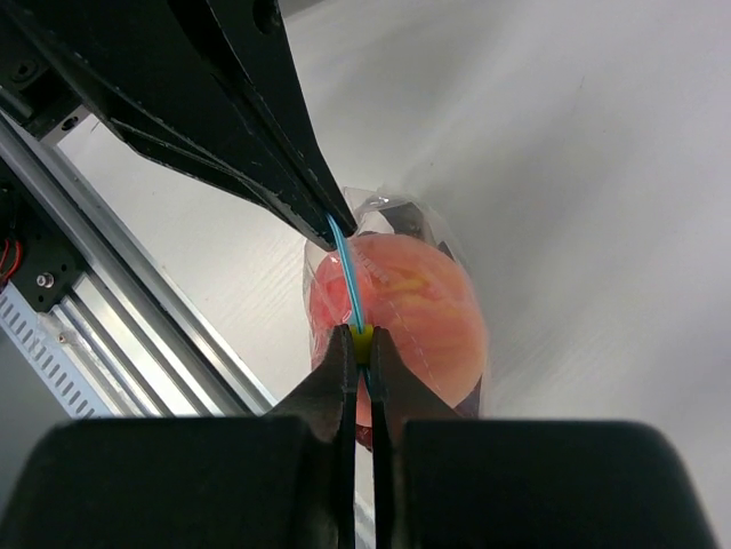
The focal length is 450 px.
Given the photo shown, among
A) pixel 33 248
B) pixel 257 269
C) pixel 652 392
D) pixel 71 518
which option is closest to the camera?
pixel 71 518

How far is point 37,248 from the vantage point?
40.2cm

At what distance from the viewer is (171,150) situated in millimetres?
148

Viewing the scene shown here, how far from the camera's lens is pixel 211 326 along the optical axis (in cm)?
36.9

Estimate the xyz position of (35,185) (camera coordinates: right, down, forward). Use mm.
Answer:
(-306, -86, 405)

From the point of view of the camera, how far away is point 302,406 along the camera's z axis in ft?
0.272

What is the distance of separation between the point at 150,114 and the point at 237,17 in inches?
1.13

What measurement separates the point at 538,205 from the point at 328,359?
23.4cm

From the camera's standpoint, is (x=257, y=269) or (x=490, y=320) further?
(x=257, y=269)

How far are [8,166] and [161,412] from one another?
0.271m

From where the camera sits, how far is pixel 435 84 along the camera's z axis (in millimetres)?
312

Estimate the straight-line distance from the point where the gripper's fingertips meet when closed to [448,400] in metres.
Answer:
0.043

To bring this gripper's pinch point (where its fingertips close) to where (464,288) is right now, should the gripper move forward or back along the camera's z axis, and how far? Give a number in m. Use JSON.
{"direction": "forward", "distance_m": 0.030}

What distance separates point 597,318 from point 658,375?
0.051 meters

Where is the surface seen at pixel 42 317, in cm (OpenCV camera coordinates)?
(-30.6, 3.5, 41.3)

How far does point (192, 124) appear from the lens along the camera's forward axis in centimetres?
10.4

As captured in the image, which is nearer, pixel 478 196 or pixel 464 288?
pixel 464 288

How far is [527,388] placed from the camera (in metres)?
0.307

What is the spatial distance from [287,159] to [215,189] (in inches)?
10.08

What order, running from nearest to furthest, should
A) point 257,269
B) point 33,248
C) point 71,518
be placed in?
point 71,518 → point 257,269 → point 33,248

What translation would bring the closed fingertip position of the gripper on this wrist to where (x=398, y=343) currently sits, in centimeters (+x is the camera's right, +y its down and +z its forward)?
(1.2, 0.3, 1.0)

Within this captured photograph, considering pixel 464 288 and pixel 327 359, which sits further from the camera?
pixel 464 288

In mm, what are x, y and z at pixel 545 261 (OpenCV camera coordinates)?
(118, -12, 300)

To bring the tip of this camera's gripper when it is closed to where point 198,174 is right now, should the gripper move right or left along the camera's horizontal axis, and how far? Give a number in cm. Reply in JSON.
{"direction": "left", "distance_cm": 5.7}

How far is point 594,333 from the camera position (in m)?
0.294

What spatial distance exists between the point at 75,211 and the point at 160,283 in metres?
0.113

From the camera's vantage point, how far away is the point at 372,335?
5.37 inches
